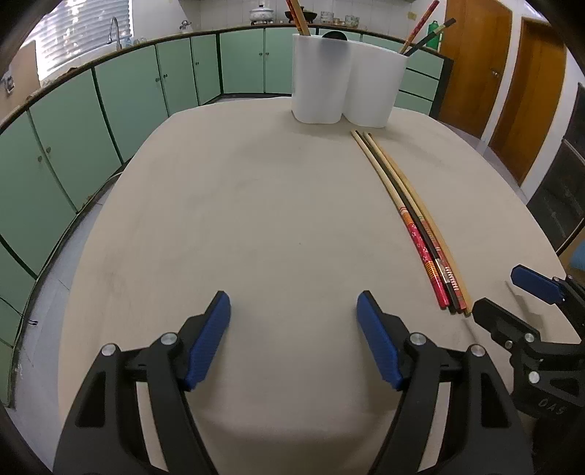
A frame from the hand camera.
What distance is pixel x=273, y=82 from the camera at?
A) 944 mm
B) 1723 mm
B) 1723 mm
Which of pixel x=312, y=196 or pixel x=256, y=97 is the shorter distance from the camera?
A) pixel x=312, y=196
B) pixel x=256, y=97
A) pixel x=312, y=196
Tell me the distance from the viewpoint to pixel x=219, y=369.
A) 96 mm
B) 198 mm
A) 96 mm
